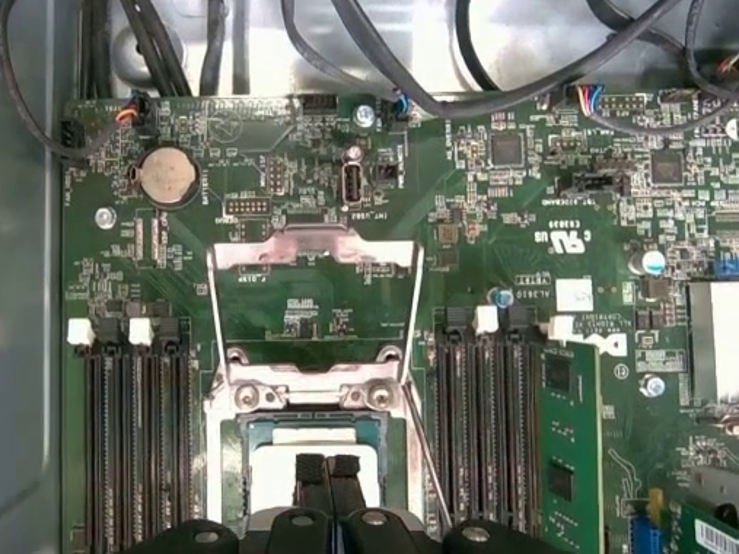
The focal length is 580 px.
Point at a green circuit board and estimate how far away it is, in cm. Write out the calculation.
Location: (537, 204)
Edges: (93, 331), (687, 334)
Size in pixels = sqrt((687 - 93)^2 + (334 - 331)^2) = 594 px
True size: about 20.8 cm
Distance from the camera = focal length * true size / size in pixels = 580 * 20.8 / 594 = 20.3 cm
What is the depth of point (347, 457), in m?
0.157
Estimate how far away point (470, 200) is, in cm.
20.9
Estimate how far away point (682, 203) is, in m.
0.208
